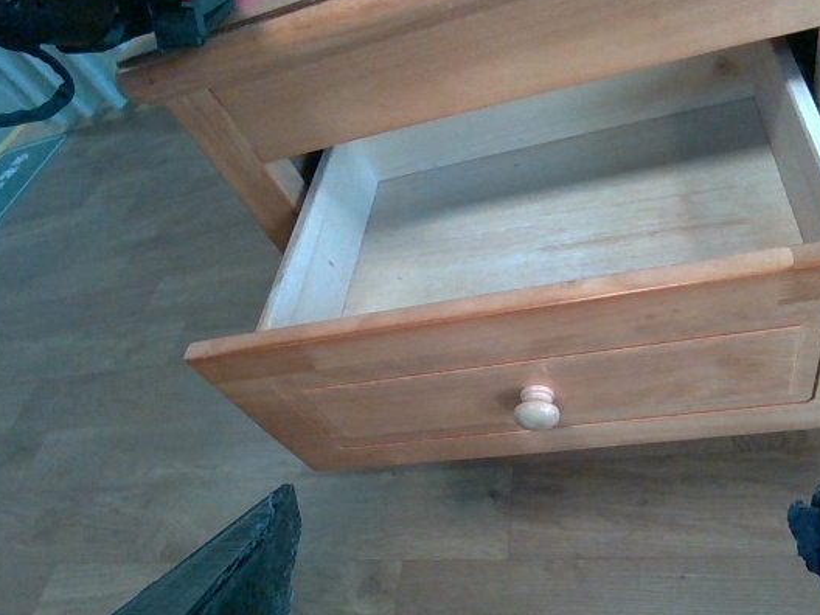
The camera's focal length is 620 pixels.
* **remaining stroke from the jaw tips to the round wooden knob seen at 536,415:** 20 cm
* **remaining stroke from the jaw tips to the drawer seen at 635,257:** 33 cm
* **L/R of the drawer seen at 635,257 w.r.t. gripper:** right
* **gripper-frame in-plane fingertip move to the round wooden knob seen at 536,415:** right by 2 cm; down by 12 cm
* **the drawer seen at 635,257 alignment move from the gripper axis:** right by 9 cm; down by 8 cm
